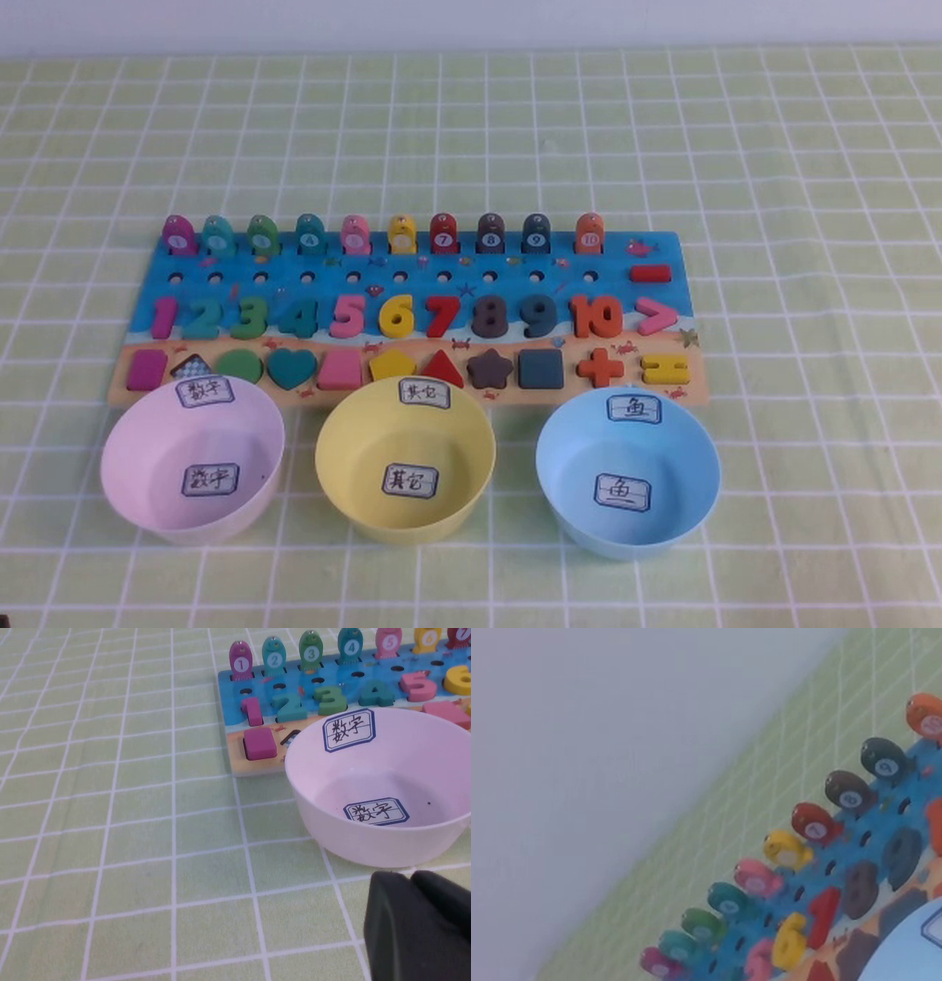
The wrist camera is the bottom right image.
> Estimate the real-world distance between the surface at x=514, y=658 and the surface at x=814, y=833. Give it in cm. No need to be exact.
45 cm
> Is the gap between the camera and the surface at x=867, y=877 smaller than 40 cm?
no
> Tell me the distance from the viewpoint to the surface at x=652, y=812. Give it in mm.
1040 mm
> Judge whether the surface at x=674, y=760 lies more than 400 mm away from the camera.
yes
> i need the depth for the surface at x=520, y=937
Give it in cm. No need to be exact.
124 cm
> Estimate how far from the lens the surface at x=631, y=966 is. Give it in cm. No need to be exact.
91 cm
